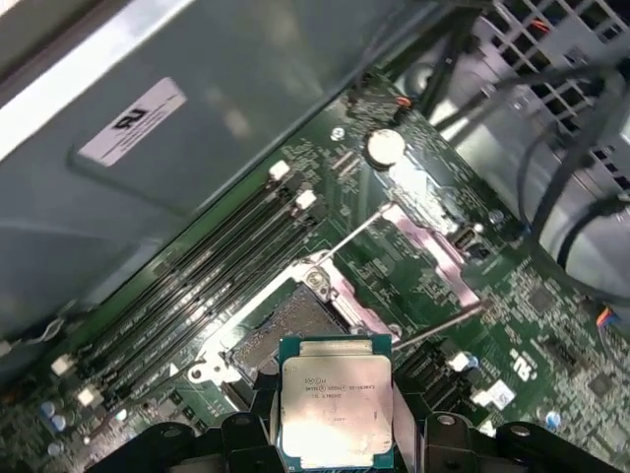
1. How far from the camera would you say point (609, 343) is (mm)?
220 millimetres.
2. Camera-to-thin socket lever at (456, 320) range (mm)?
214 millimetres.
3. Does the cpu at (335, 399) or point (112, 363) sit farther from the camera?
Point (112, 363).
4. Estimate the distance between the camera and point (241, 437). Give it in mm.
100 millimetres.
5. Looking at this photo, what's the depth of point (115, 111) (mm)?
97 millimetres.
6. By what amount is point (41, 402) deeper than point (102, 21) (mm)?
142 millimetres.
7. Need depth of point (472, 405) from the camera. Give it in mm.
208 millimetres.
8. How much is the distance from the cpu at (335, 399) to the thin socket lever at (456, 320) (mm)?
96 millimetres.
